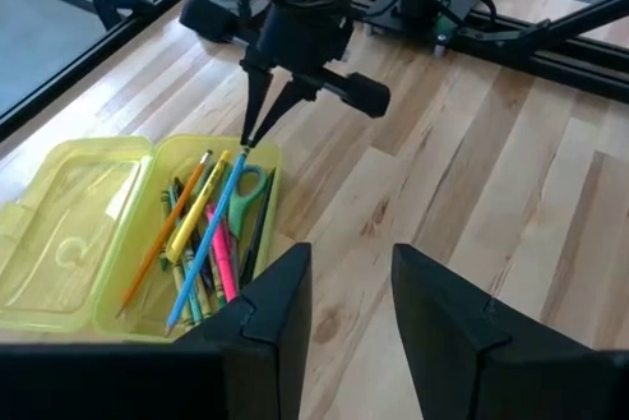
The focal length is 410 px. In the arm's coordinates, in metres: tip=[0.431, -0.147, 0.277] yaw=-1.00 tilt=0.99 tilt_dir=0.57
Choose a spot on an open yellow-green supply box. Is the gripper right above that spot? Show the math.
Open yellow-green supply box: pixel (101, 249)
Spot straight below the gripper: below the image
Gap right in the image ≈ -0.240 m
Gap up in the image ≈ 0.159 m
Image right, in the arm's axes = (cos(yaw), sin(yaw)) = (cos(-1.00), sin(-1.00)) = (0.540, -0.841)
Image up, in the arm's axes = (-sin(yaw), cos(yaw)) = (0.841, 0.540)
Move = gap right · image right + gap up · image up = -0.240 · (0.540, -0.841) + 0.159 · (0.841, 0.540) = (0.004, 0.288) m
Target = tip + move = (0.431, -0.147) + (0.004, 0.288) = (0.435, 0.141) m
Distance to move = √(0.004² + 0.288²) = 0.288 m
Lined up (within 0.02 m)? 0.288 ≥ 0.02, so no
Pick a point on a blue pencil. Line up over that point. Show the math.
Blue pencil: pixel (199, 258)
Spot straight below the gripper: below the image
Gap right in the image ≈ -0.125 m
Gap up in the image ≈ 0.131 m
Image right, in the arm's axes = (cos(yaw), sin(yaw)) = (cos(-1.00), sin(-1.00)) = (0.540, -0.841)
Image up, in the arm's axes = (-sin(yaw), cos(yaw)) = (0.841, 0.540)
Move = gap right · image right + gap up · image up = -0.125 · (0.540, -0.841) + 0.131 · (0.841, 0.540) = (0.043, 0.176) m
Target = tip + move = (0.431, -0.147) + (0.043, 0.176) = (0.474, 0.029) m
Distance to move = √(0.043² + 0.176²) = 0.181 m
Lined up already (within 0.02 m)? 0.181 ≥ 0.02, so no
